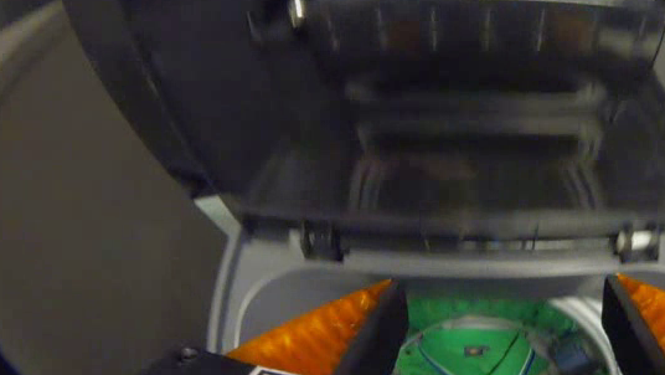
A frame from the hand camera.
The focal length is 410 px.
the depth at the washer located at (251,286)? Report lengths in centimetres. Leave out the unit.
31.8
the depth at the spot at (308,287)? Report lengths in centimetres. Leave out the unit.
31.1
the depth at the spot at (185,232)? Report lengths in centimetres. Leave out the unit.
31.4
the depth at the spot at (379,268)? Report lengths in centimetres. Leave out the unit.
28.3
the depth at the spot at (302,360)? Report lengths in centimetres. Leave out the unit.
11.0
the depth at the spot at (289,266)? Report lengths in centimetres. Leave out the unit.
30.0
